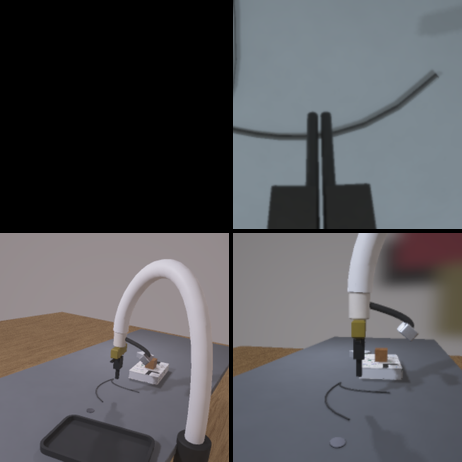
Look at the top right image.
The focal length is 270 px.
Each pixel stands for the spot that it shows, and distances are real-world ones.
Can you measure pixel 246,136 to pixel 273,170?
5.4 cm
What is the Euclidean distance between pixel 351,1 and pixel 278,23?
4.6 cm
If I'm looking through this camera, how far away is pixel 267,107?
19.7 cm
